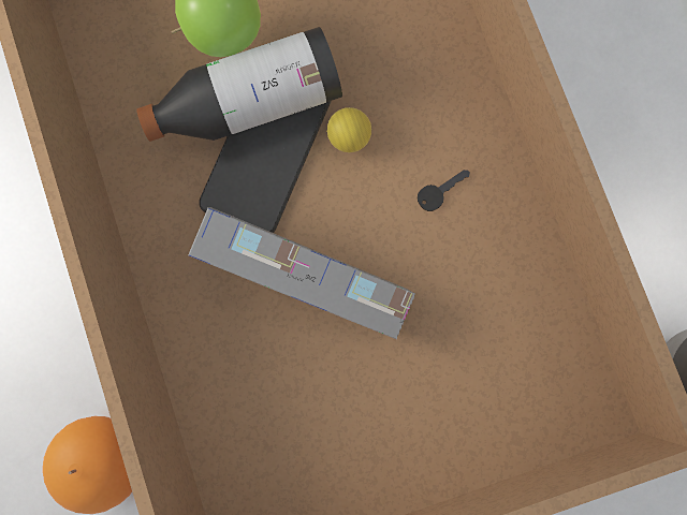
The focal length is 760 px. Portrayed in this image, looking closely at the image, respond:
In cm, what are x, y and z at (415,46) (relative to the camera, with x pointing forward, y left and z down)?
(70.6, -6.8, -19.6)

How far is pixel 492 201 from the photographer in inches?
26.86

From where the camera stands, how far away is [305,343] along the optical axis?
678 millimetres

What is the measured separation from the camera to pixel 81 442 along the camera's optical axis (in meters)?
0.615

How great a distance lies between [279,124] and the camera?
69.7 centimetres

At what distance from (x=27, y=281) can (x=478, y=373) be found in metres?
0.419

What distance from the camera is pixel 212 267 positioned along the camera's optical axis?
2.273 feet

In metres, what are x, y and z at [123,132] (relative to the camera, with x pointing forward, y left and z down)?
(0.716, 0.205, -0.117)

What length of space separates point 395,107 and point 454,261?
15.2cm

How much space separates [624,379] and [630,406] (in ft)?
0.090

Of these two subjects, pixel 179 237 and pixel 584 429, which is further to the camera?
pixel 179 237

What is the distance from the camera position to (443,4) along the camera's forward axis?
710mm

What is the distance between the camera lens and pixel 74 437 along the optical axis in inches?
24.33

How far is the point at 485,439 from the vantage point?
65.6 cm

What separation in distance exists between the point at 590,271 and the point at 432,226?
143 mm

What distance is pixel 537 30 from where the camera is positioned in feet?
1.900

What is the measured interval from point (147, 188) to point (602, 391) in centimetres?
44.7

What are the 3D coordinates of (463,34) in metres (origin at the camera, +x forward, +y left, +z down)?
(0.704, -0.111, -0.207)

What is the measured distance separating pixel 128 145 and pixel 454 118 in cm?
30.4
